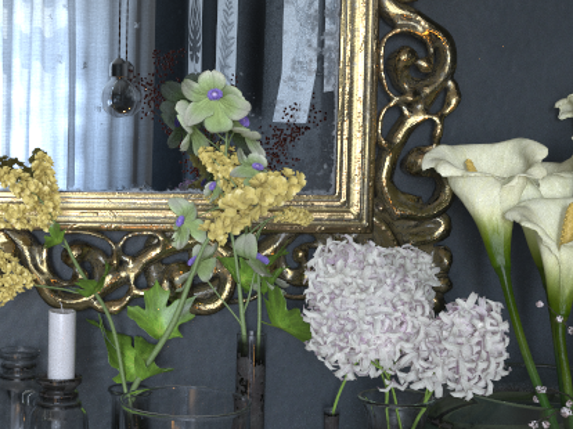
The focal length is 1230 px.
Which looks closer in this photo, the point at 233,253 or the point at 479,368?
the point at 479,368

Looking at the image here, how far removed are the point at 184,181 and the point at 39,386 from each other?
263 mm

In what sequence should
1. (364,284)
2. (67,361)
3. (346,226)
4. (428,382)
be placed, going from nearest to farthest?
(364,284) → (428,382) → (67,361) → (346,226)

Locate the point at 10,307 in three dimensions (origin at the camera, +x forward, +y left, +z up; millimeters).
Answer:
(1289, 294, -100)

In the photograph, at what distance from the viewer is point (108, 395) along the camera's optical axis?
1323 millimetres

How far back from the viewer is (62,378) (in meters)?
1.13

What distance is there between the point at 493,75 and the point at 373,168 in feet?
0.59

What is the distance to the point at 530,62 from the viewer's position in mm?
1402

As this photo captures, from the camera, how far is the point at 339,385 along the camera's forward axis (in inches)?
54.4

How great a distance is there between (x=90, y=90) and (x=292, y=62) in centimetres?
22

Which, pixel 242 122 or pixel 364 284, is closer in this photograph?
pixel 364 284

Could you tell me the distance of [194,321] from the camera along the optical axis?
1.34 metres

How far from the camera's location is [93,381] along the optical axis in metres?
1.32

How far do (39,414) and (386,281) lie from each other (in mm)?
368

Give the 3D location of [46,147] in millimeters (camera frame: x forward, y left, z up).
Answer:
(1263, 250, 70)

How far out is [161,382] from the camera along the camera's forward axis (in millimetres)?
1335

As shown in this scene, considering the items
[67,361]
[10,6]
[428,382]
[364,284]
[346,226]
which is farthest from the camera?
[346,226]

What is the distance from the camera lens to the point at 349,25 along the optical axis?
1.32 m

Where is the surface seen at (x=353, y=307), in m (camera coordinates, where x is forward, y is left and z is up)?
(0.94, -0.05, -0.07)

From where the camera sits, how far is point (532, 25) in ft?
4.58

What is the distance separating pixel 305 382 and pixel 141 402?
0.23 metres

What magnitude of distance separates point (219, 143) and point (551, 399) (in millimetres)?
441

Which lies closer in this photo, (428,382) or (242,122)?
(428,382)
